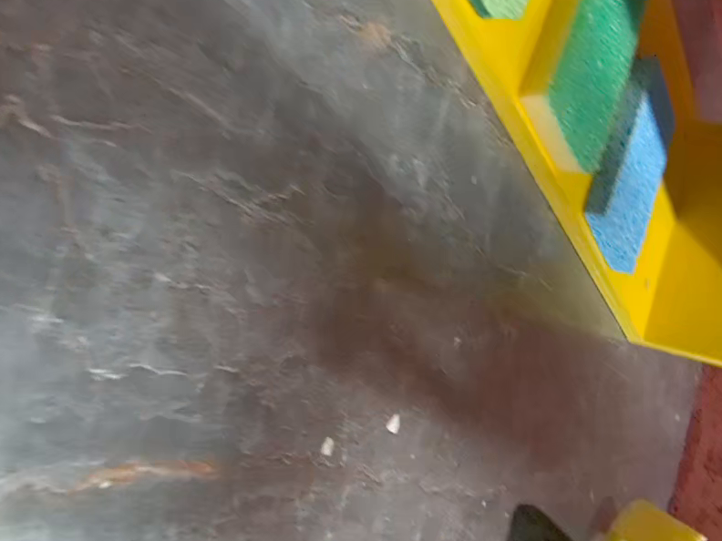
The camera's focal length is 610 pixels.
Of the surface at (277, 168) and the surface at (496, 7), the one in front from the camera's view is the surface at (277, 168).
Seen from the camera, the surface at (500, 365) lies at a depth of 39.4 cm.
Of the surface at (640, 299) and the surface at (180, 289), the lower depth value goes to the surface at (180, 289).
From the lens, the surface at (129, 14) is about 15.9 cm away.
